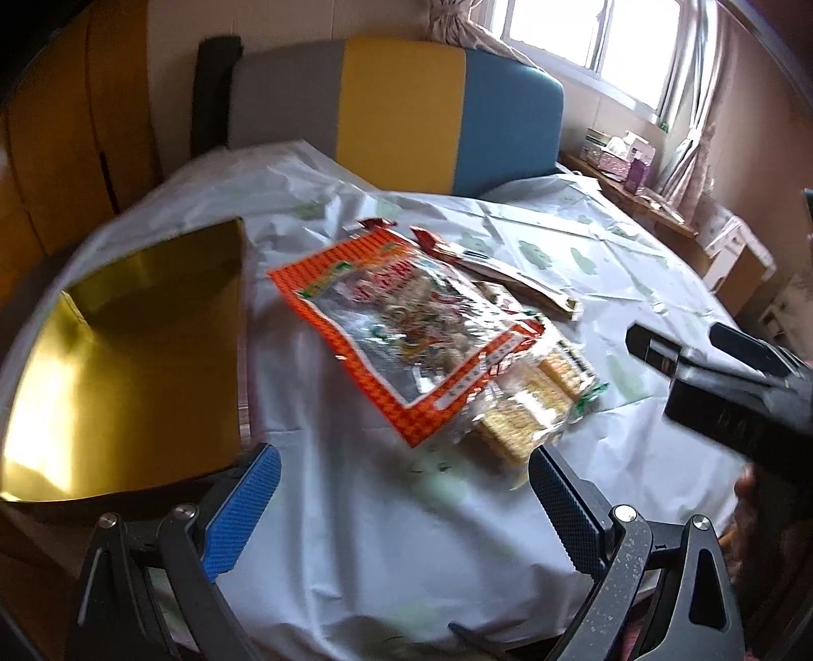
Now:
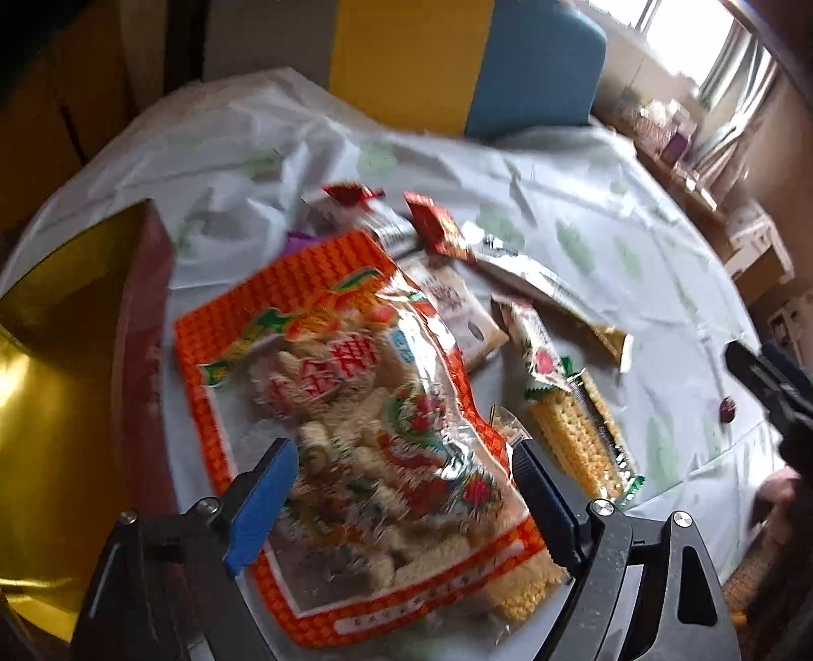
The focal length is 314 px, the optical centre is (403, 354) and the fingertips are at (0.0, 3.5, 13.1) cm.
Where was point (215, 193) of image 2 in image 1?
[276, 225]
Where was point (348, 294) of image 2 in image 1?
[387, 252]
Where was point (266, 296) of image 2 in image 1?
[335, 257]
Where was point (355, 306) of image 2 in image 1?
[395, 253]
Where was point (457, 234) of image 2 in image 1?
[446, 246]
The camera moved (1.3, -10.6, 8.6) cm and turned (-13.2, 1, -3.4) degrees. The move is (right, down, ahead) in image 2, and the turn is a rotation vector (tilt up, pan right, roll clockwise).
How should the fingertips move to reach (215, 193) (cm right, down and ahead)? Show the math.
Match in image 1: (276, 225)
Lens distortion: too large to triangulate
Depth by eye ≈ 21.8 cm
Right of the camera ≈ -16.9 cm
Down from the camera ≈ -14.6 cm
From the fingertips = (right, down, depth) - fingertips = (-16.9, -14.6, 21.8) - (0.0, 3.5, 13.1) = (-16.9, -18.1, 8.7) cm
Between the fingers? no
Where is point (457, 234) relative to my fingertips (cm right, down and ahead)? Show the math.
Match in image 1: (446, 246)
Lens distortion: small
With the camera's turn undone = (446, 246) rotated by (13.2, -1, 3.4) degrees = (454, 160)
Disparity in y = 160 - 234 = -74 px
Pixels from centre = 160 - 354 = -194 px
Depth = (focal length * move down - pixels from centre * move ahead) / disparity = (314 * (-10.6) - (-194) * 8.6) / (-74) = (-3328.4 - (-1668.4)) / (-74) = -1660 / (-74) = 22.4 cm
Right of the camera ≈ 4.1 cm
Down from the camera ≈ -9.1 cm
From the fingertips = (right, down, depth) - fingertips = (4.1, -9.1, 22.4) - (0.0, 3.5, 13.1) = (4.1, -12.6, 9.3) cm
Between the fingers? no
